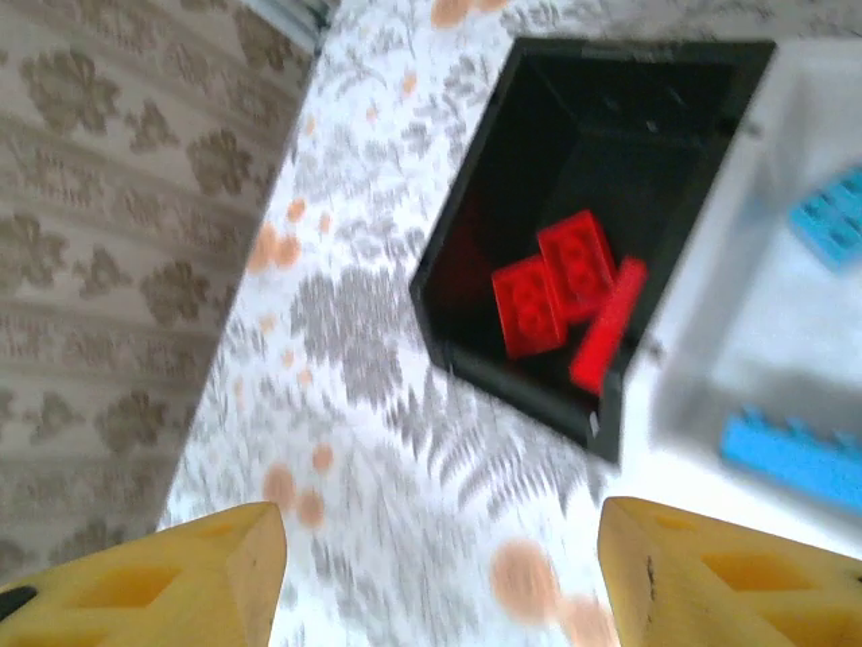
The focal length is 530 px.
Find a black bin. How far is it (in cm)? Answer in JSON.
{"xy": [617, 131], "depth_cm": 29.8}
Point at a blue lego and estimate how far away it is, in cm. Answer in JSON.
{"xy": [822, 468], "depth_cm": 19.5}
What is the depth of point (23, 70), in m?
0.407
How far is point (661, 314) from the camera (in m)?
0.196
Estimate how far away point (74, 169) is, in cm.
44.8
